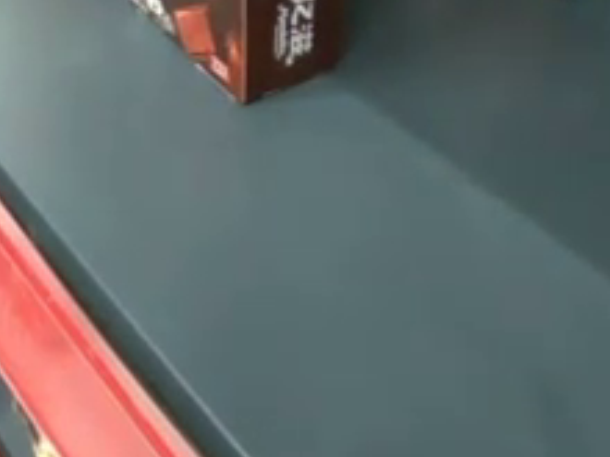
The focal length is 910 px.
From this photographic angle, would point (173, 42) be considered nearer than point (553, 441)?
No

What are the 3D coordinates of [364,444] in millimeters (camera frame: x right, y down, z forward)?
(16, 56, 241)

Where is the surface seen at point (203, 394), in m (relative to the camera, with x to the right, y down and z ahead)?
(-0.028, 0.045, 0.249)

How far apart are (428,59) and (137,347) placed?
166 mm

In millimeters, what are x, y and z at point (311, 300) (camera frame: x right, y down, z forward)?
(2, 21, 272)

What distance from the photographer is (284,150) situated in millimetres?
316

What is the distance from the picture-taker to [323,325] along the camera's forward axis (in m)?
0.266

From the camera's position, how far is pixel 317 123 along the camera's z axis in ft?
1.070

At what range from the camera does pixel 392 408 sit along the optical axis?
248mm

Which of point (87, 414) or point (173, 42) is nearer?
point (87, 414)

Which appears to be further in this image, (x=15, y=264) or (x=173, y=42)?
(x=173, y=42)

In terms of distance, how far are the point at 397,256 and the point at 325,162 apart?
4.7 centimetres

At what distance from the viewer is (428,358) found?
25.9cm

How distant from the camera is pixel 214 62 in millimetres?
335

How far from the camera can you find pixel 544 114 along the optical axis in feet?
1.092

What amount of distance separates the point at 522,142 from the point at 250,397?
139mm

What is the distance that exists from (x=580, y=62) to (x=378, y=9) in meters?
0.084

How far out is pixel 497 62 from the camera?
353mm

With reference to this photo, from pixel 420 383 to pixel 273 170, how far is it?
9.4 centimetres

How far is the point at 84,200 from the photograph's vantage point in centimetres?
29.6

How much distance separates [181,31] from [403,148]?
3.87 inches
